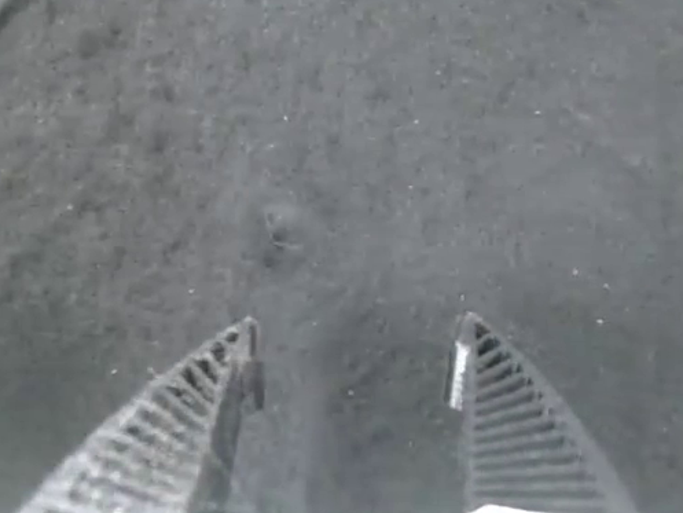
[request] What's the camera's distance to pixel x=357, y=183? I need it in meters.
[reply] 0.149 m
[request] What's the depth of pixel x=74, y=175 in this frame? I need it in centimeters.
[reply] 15.4 cm
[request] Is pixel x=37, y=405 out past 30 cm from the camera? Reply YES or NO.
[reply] NO
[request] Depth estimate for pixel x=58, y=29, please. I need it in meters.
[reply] 0.160 m
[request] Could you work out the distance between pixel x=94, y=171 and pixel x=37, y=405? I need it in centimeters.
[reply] 5.8 cm
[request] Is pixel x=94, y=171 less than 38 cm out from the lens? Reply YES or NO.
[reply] YES
